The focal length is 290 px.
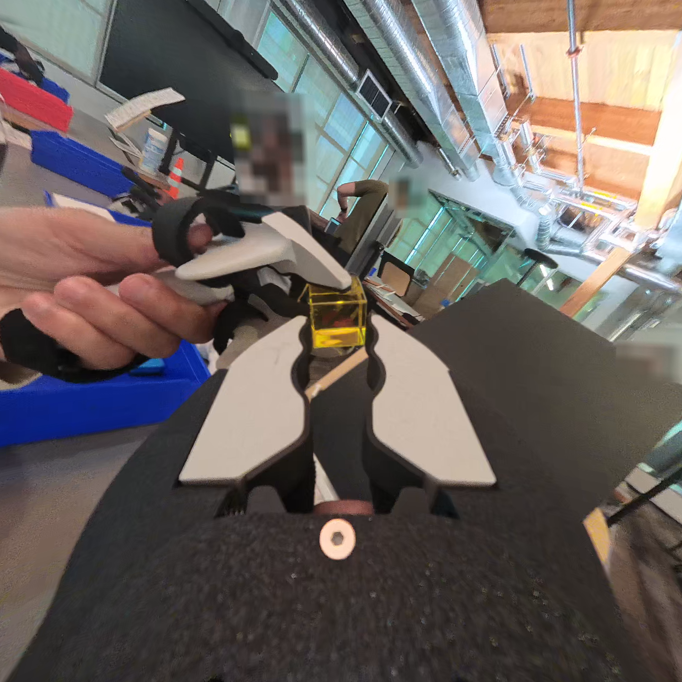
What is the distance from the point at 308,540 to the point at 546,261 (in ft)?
13.430

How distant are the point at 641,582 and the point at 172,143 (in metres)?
5.676

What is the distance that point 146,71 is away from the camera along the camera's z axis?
8.502ft

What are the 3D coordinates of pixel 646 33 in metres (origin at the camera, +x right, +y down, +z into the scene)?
(2.103, -2.117, 1.970)

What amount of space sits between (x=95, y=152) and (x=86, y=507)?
149.3 cm

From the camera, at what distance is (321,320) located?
0.420 feet

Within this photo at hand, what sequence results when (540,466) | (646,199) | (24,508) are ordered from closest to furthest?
1. (540,466)
2. (24,508)
3. (646,199)

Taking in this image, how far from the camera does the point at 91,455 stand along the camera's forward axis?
0.362 meters

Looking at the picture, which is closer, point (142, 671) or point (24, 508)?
point (142, 671)

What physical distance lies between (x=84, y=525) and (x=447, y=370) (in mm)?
420

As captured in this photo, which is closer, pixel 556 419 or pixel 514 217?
pixel 556 419

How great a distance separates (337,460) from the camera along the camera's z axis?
1.198ft

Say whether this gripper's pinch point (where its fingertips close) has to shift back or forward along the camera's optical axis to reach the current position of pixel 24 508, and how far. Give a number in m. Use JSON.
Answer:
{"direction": "forward", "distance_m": 0.149}

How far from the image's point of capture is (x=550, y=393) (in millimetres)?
364

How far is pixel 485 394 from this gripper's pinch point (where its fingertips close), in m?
0.305

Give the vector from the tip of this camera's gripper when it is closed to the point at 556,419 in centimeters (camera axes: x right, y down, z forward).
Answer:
(25.8, 10.4, 19.8)

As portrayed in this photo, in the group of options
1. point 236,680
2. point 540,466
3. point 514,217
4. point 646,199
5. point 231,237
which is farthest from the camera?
point 514,217

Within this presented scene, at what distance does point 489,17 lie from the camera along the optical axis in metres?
2.716

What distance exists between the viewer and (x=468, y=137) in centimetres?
429.3

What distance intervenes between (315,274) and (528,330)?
16.60 inches

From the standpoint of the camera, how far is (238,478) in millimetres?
62

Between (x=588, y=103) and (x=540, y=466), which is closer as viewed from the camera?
(x=540, y=466)

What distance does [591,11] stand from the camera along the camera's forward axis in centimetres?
216.7

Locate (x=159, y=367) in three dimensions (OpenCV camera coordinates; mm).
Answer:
(-323, 46, 509)

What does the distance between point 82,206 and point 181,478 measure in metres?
0.960

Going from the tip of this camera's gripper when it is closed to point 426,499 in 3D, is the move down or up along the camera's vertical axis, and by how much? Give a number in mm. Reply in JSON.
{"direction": "down", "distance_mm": 42}

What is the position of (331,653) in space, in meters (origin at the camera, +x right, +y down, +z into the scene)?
(-0.001, 0.041, 0.038)
